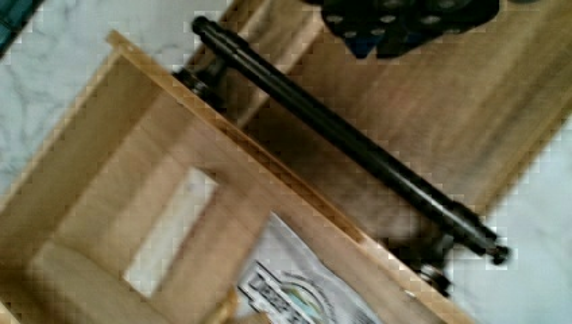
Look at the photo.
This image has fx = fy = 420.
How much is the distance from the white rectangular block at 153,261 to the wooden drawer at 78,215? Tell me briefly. ~11 cm
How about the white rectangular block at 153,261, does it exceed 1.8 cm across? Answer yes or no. Yes.
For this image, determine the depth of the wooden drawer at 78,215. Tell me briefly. Its depth is about 42 cm.
